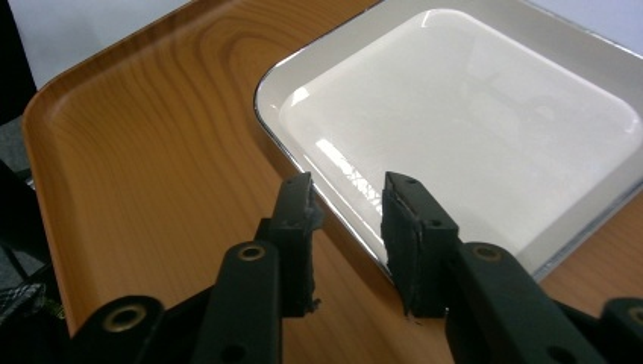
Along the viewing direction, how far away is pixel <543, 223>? 13.4 centimeters
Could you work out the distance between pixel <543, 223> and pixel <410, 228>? 9.0 centimeters
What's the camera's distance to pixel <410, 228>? 7.8 centimeters
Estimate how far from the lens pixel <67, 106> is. 21.9 centimeters
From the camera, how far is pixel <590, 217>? 13.2 centimeters
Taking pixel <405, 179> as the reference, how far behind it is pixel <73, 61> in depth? 15.2 centimeters
